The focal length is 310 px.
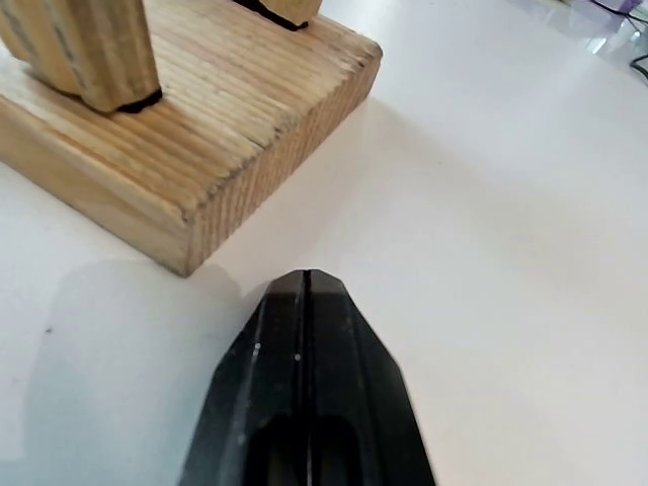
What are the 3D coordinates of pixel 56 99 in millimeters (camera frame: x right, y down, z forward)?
(-73, -46, 86)

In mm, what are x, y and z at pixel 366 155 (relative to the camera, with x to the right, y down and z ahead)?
(24, -48, 140)

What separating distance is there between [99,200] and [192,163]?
2.9 centimetres

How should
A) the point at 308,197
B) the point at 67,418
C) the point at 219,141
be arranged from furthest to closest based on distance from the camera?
the point at 308,197 → the point at 219,141 → the point at 67,418

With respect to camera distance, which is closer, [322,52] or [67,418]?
[67,418]

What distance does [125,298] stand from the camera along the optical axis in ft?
0.282

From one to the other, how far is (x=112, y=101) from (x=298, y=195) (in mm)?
63

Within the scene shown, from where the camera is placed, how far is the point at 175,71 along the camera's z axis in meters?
0.106

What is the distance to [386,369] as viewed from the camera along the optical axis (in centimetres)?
6.3

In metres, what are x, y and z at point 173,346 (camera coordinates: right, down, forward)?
(-0.037, 0.023, 0.082)

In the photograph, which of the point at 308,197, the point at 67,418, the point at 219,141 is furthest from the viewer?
the point at 308,197

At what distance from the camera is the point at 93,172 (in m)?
0.080

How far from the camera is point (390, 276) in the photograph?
10.8 cm

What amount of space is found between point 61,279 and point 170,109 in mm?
58

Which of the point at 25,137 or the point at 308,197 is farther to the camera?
the point at 308,197

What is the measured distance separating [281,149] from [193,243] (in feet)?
0.151

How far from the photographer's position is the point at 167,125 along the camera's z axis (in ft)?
0.298

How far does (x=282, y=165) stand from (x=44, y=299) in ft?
0.269

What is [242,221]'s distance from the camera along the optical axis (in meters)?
0.107

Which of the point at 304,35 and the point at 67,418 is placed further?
the point at 304,35

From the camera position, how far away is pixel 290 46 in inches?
5.35

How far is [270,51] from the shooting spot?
0.129m

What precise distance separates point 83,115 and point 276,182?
0.060 m
